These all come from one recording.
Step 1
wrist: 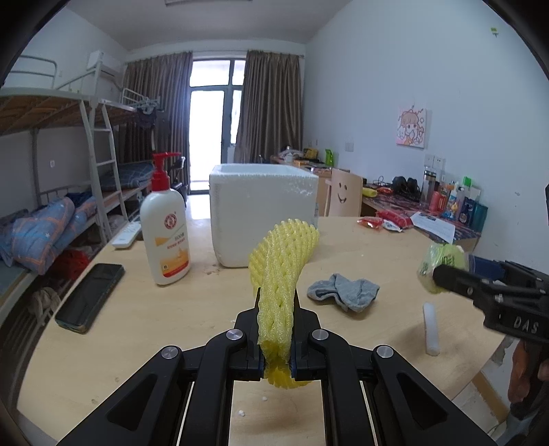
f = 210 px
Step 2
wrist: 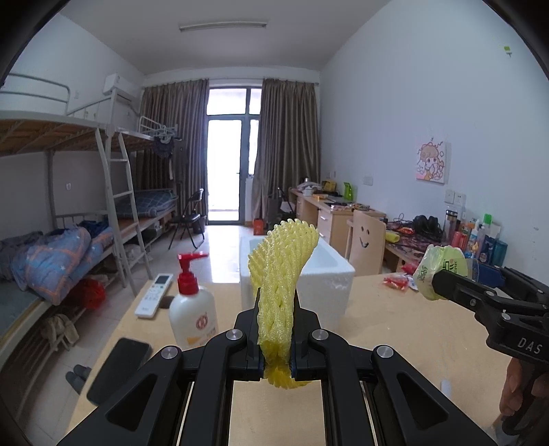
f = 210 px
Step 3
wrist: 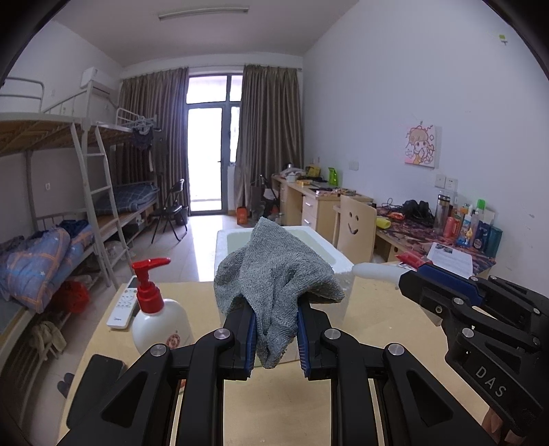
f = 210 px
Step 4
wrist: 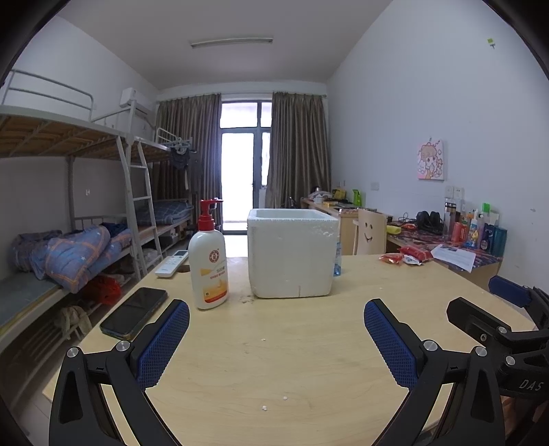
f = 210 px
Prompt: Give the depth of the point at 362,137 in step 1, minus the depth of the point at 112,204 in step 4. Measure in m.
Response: -0.59

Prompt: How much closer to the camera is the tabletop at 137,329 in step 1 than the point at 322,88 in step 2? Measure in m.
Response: 2.83

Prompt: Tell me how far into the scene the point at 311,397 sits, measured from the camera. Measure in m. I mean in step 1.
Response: 0.16

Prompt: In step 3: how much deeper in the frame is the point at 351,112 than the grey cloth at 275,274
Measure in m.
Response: 1.77

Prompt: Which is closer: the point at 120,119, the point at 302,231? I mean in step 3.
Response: point at 302,231

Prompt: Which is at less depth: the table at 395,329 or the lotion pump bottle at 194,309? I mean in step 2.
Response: lotion pump bottle

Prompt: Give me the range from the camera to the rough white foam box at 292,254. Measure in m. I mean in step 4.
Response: 0.39

